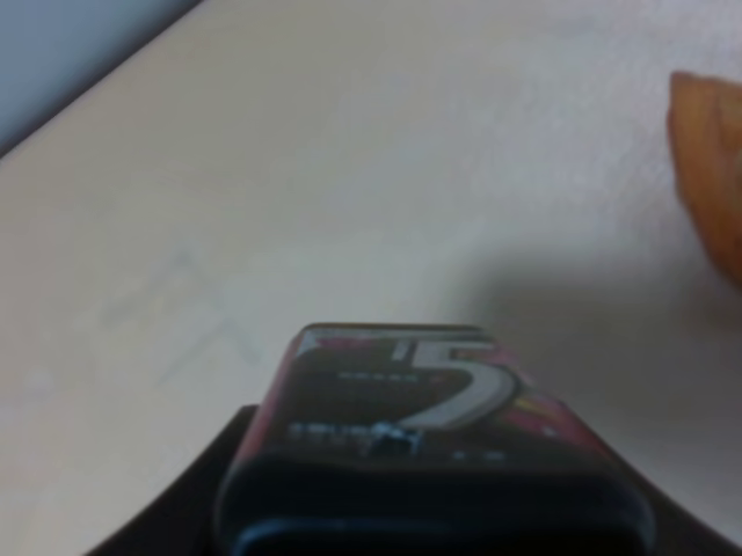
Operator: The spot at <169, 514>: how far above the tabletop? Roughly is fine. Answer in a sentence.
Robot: Its height is 178 mm.
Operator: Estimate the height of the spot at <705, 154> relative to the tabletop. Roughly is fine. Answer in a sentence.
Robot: Its height is 27 mm.
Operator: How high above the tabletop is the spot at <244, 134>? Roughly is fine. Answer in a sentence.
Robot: Its height is 0 mm.
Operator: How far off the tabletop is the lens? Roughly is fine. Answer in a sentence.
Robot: It's 260 mm up.
